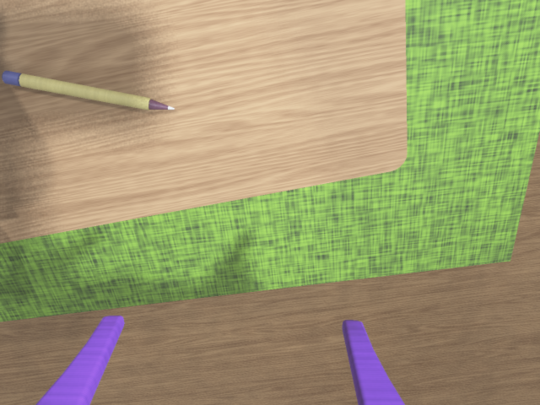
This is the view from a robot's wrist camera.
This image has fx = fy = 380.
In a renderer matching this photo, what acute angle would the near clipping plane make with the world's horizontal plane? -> 27 deg
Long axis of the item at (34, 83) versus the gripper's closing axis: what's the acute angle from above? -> 10 deg
